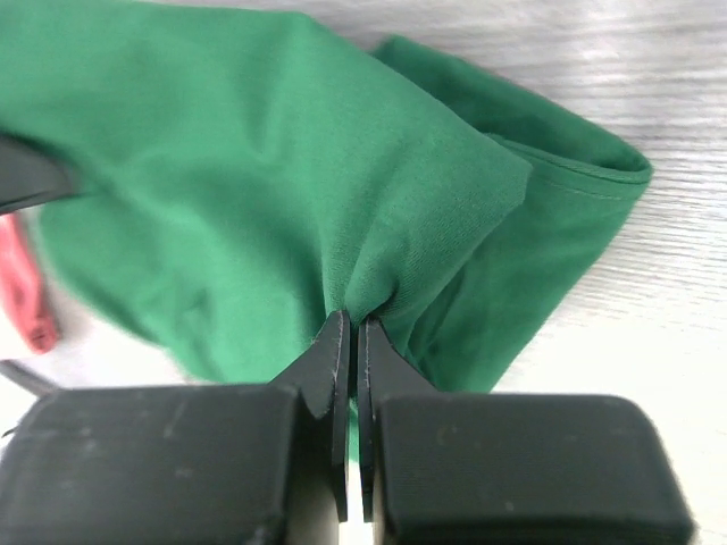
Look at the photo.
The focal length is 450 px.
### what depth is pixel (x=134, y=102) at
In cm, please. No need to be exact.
19 cm

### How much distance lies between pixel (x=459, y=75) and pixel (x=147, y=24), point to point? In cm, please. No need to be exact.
12 cm

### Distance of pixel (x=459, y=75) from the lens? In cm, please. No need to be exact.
17 cm

